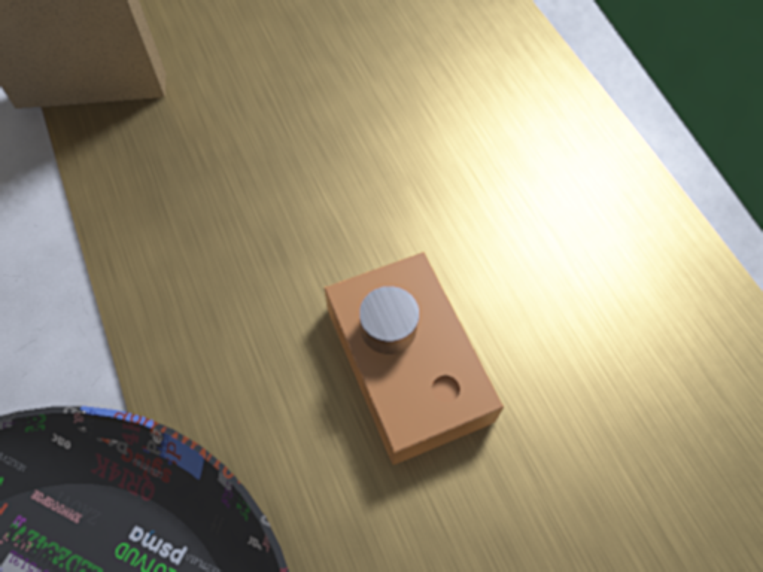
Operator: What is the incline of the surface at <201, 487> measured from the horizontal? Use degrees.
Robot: approximately 44 deg
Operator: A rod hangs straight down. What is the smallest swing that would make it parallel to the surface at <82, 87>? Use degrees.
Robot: approximately 0 deg
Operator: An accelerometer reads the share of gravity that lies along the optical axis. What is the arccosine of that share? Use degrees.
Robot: approximately 27 deg
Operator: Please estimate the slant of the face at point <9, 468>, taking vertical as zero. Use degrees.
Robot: approximately 50 deg
